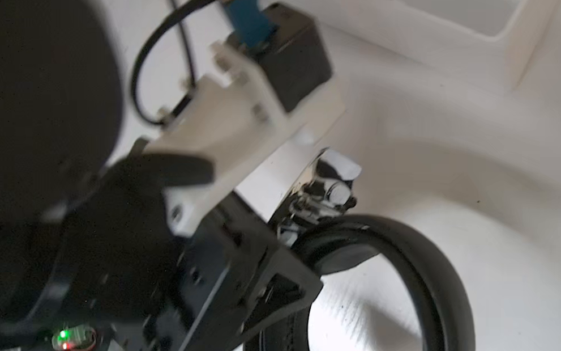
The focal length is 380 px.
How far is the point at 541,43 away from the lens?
0.747 feet

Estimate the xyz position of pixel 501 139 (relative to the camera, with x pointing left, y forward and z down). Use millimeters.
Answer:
(-147, 232, -23)

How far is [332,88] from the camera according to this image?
166mm

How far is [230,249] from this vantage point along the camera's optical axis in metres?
0.145

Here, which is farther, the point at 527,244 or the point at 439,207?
the point at 439,207

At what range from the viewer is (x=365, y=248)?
17.9 centimetres

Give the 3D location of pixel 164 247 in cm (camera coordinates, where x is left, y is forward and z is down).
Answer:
(4.2, 15.7, 2.7)

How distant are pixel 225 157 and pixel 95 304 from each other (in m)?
0.067

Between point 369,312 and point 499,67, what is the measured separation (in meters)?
0.176

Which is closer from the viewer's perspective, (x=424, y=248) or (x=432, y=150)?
(x=424, y=248)

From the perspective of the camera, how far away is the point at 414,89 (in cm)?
27.5

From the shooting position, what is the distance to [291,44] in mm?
149

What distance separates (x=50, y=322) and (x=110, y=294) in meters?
0.019

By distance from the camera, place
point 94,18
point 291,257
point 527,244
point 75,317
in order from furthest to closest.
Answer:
1. point 527,244
2. point 291,257
3. point 75,317
4. point 94,18

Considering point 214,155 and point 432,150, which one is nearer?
point 214,155

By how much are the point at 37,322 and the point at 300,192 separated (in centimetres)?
11.7

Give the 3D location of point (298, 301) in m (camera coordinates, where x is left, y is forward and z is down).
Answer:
(-0.010, 0.185, 0.058)

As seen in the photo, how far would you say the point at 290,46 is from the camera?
5.85 inches

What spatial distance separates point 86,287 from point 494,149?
23.2 centimetres

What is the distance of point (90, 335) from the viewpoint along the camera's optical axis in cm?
44.0

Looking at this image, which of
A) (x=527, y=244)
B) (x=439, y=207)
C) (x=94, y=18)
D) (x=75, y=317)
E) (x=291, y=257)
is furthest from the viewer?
(x=439, y=207)

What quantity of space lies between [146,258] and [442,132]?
0.202 metres

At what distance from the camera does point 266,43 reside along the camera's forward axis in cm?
14.9
